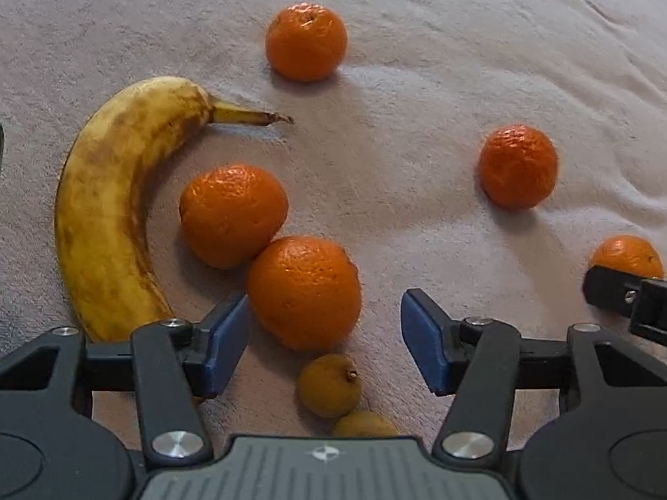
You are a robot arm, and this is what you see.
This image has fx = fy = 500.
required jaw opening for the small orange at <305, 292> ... 4.3 cm
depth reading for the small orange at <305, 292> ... 17.9 cm
